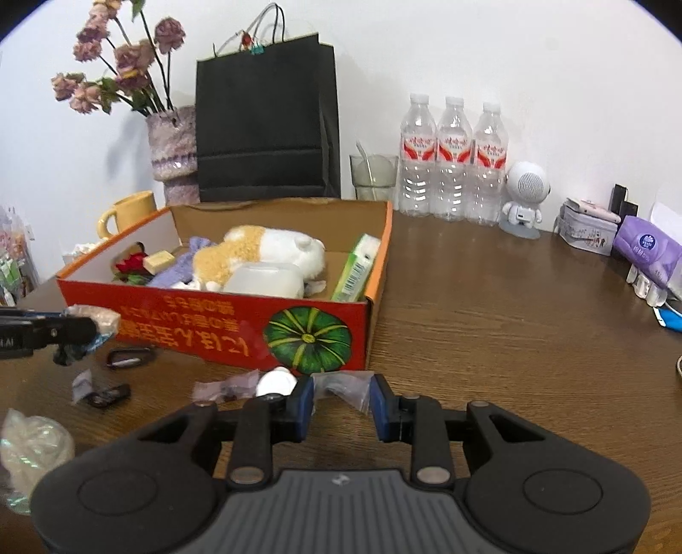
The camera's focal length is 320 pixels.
Q: I want to know how far pixel (461,73) is from the camera.
A: Pixel (461,73) lies at roughly 0.422 m from the camera.
Q: Let me know the depth of pixel (489,342).
A: Pixel (489,342) has a depth from the camera of 0.258 m.
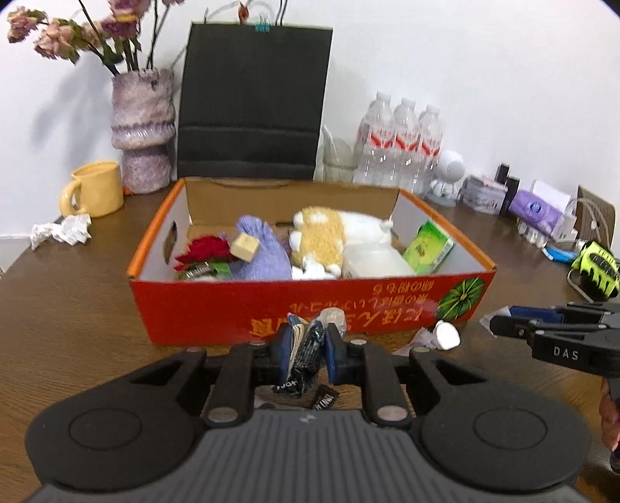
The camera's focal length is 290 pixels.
Q: I want to know how far pixel (228,165) is from the camera.
A: Pixel (228,165) lies at roughly 0.488 m from the camera.
Q: Let me know the depth of pixel (416,123).
A: Pixel (416,123) has a depth from the camera of 0.572 m.
